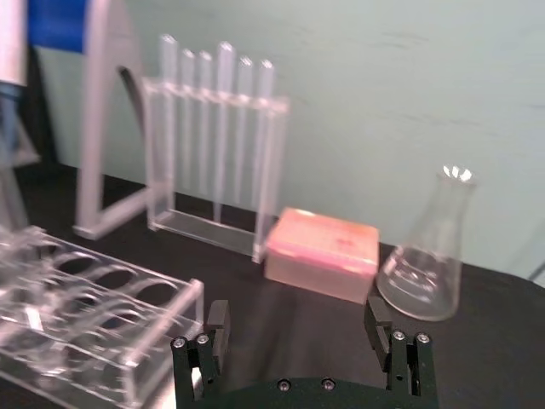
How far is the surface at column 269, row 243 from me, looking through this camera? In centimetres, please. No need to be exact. 36 centimetres, roughly.
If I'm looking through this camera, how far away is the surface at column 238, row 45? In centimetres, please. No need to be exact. 72 centimetres or so.
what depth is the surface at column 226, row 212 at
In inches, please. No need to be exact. It's 20 inches away.
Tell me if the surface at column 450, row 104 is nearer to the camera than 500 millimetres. no
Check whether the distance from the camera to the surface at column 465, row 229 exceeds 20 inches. yes
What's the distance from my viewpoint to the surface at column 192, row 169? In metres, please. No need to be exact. 0.88 metres, roughly.
